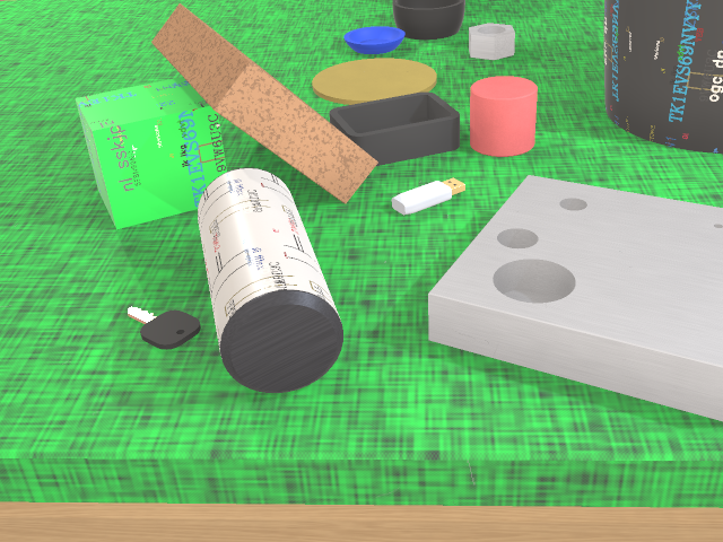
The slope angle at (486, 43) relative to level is 89°.
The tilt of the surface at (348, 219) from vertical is 90°.
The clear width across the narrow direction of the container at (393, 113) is 47mm.
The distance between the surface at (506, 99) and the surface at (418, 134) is 62mm.
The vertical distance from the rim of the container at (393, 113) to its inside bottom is 18mm.
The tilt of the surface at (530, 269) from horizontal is 90°.
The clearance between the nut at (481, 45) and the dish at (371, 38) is 60mm.
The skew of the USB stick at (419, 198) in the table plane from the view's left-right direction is 33°.
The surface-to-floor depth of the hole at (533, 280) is 17mm.
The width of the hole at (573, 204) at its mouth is 14mm.
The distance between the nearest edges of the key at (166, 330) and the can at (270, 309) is 15mm.
